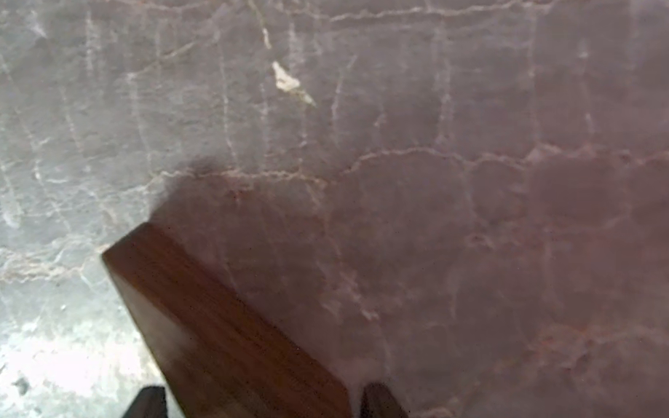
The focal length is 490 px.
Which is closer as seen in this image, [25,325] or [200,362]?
[200,362]

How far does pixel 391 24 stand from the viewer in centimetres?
11.1

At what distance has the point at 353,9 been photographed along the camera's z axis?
0.109m

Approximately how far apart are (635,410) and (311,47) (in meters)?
0.107

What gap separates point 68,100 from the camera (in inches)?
4.17

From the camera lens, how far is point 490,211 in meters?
0.120

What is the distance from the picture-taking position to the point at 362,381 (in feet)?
0.403

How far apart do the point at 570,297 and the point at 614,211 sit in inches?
0.81

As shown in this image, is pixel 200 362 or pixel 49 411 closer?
pixel 200 362

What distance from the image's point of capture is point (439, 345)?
12.4cm

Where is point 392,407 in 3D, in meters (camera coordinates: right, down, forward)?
(0.009, 0.033, 0.097)

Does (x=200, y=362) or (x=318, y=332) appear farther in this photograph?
(x=318, y=332)

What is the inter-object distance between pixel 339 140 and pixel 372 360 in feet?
0.159

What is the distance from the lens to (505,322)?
0.408 feet

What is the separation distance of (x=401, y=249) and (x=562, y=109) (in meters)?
0.046

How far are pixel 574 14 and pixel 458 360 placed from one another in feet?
0.254

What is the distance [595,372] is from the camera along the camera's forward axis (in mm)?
128

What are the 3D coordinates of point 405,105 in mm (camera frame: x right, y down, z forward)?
(15, -23, 114)

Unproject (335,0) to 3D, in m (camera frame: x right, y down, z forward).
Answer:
(0.000, -0.045, 0.109)

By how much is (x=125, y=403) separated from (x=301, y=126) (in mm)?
75

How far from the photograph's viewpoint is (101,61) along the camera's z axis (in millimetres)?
105
